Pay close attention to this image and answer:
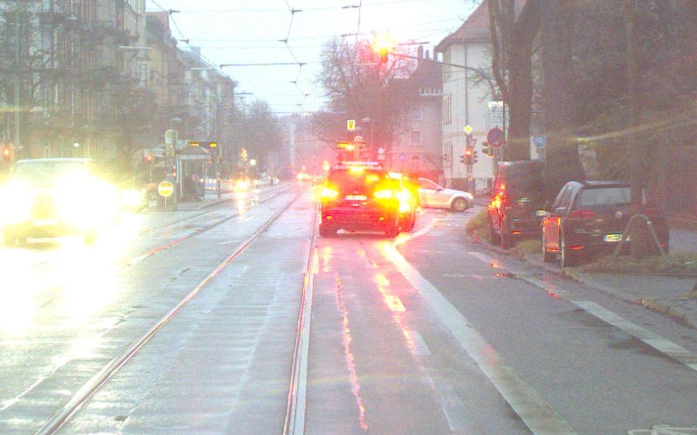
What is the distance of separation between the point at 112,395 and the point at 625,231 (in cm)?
2264

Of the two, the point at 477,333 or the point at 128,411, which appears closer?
the point at 128,411

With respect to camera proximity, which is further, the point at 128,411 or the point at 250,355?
the point at 250,355

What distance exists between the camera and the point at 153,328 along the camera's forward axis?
73.3ft

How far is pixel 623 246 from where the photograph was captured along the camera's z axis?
38.0 metres

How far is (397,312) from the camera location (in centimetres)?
2488

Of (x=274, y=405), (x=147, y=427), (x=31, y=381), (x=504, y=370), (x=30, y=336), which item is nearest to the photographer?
(x=147, y=427)

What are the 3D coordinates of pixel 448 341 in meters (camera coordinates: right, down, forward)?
(0.89, 1.09, 20.90)

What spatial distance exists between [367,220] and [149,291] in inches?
1122

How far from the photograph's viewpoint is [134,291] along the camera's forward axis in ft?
94.6

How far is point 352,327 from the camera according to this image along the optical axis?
2245cm

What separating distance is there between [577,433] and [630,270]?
823 inches

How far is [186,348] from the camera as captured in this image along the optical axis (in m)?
19.8

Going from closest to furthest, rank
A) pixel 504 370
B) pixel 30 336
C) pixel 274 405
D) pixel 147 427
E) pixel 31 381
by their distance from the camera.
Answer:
pixel 147 427, pixel 274 405, pixel 31 381, pixel 504 370, pixel 30 336

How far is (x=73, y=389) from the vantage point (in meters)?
16.1

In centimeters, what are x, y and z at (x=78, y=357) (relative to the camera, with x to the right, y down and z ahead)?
(-214, 110, 1864)

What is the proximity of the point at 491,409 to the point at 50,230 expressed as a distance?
37.0 metres

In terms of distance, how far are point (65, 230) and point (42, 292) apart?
22.7m

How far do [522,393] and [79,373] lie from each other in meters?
3.64

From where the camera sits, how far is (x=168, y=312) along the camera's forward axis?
2480 cm

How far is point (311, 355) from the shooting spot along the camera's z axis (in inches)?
744

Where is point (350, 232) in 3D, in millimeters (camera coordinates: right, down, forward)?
(48, 366, 56889)

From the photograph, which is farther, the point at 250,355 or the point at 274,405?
the point at 250,355
